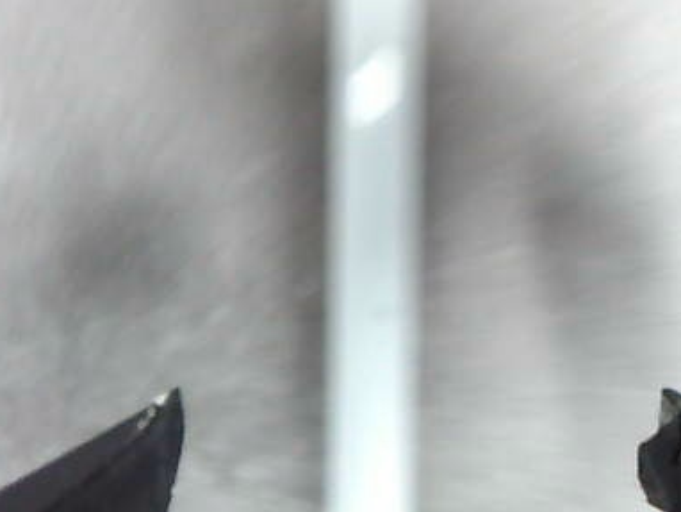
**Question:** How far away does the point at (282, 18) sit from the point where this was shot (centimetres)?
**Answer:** 24.0 centimeters

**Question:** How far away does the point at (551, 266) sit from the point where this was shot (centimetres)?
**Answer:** 23.0 centimeters

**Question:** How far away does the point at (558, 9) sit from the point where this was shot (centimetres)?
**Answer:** 24.7 centimeters

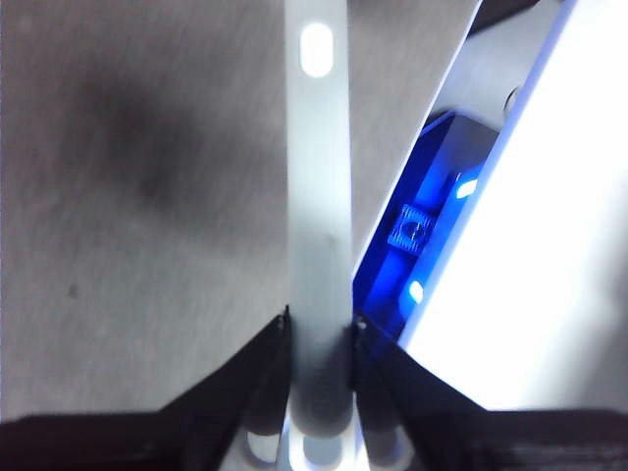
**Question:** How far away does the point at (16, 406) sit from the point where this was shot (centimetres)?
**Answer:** 27.6 centimeters

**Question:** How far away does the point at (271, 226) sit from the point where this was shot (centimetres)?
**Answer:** 27.7 centimeters

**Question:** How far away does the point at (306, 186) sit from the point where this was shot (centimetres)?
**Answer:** 11.4 centimeters

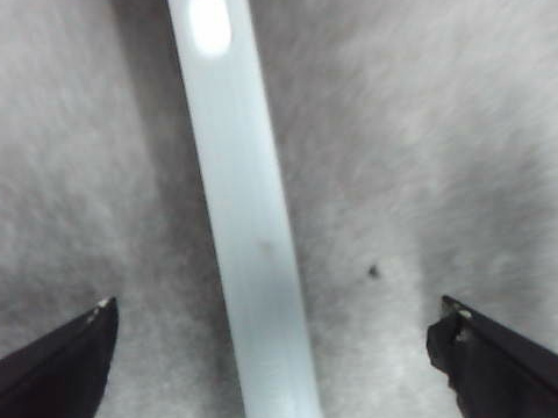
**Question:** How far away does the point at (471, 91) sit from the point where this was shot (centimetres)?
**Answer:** 15.1 centimeters

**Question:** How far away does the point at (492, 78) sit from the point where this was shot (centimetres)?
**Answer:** 15.1 centimeters

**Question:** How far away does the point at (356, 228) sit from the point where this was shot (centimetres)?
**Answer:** 14.5 centimeters

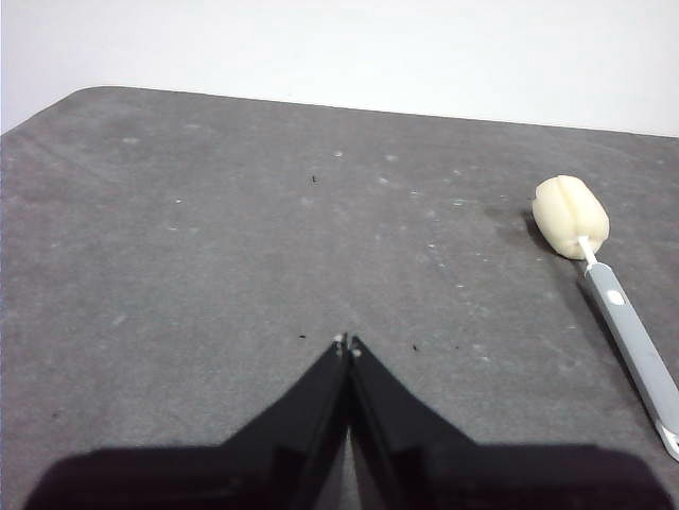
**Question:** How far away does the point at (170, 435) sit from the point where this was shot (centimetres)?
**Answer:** 23.7 centimeters

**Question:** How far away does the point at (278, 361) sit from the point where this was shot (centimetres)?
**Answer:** 28.5 centimeters

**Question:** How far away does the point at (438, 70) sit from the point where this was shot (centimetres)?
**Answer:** 71.1 centimeters

